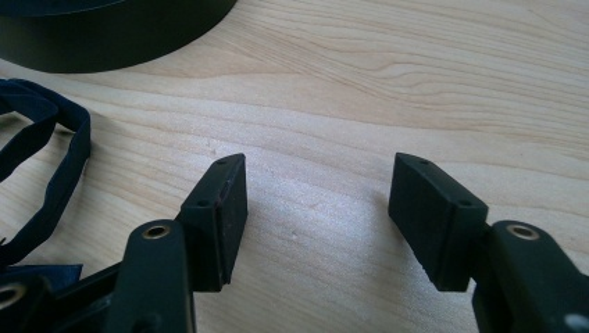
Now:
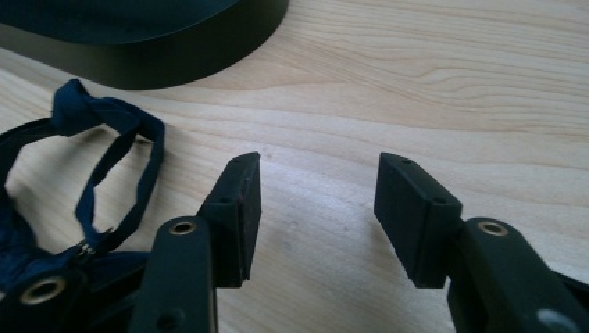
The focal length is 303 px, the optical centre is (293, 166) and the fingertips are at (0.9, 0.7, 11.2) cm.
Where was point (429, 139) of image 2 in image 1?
[385, 136]
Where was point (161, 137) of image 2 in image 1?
[86, 128]
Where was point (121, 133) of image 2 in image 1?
[34, 122]
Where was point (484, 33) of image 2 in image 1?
[440, 30]
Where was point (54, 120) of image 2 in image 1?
out of view
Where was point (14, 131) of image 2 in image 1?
out of view
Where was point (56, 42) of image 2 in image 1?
out of view
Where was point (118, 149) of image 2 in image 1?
[32, 140]
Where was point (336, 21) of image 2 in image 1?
[292, 8]
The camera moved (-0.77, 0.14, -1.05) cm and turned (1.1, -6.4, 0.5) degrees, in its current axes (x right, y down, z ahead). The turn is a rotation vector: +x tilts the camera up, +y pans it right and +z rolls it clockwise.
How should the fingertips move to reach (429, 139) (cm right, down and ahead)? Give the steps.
Same point in image 1: (385, 136)
Lens distortion: small
Without the rotation = (385, 136) rotated by (-1.1, 6.4, -0.5) degrees = (423, 140)
Disparity in x = 423 - 429 = -6 px, too small to triangulate
Depth ≈ 13.0 cm
Right of the camera = (x - centre x) · depth / focal length = (429 - 293) · 13.0 / 303 = 5.8 cm
Down from the camera = (y - centre y) · depth / focal length = (139 - 166) · 13.0 / 303 = -1.2 cm
From the fingertips = (right, down, depth) - fingertips = (5.8, -1.2, 13.0) - (0.9, 0.7, 11.2) = (4.9, -1.9, 1.8) cm
Is that point where the fingertips would close? no
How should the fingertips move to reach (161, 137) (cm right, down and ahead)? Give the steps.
Same point in image 1: (86, 128)
Lens distortion: small
Without the rotation = (86, 128) rotated by (-1.1, 6.4, -0.5) degrees = (132, 138)
Disparity in x = 132 - 161 = -29 px
Pixels from centre = 132 - 293 = -161 px
Depth = (focal length · move right - pixels from centre · move ahead) / disparity = (303 · (-0.77) - (-161) · (-1.05)) / (-29) = (-233.31 - 169.05) / (-29) = -402.36 / (-29) = 13.9 cm
Right of the camera = (x - centre x) · depth / focal length = (161 - 293) · 13.9 / 303 = -6.1 cm
Down from the camera = (y - centre y) · depth / focal length = (137 - 166) · 13.9 / 303 = -1.3 cm
From the fingertips = (right, down, depth) - fingertips = (-6.1, -1.3, 13.9) - (0.9, 0.7, 11.2) = (-7.0, -2.0, 2.7) cm
Is that point where the fingertips would close? no
